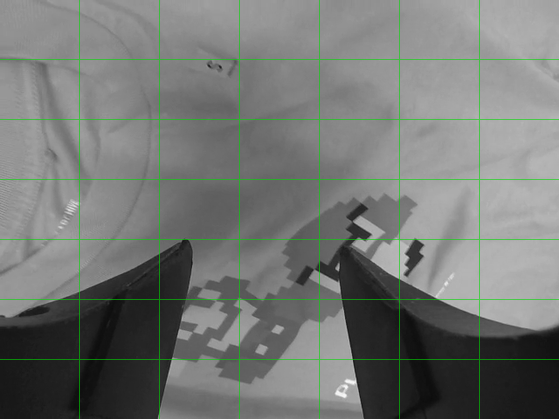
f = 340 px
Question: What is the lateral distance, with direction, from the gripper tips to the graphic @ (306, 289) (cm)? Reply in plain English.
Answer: 2.5cm to the right to line up with the graphic @ (306, 289).

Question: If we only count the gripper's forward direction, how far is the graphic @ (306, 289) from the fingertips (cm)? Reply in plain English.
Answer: The graphic @ (306, 289): 2.7cm.

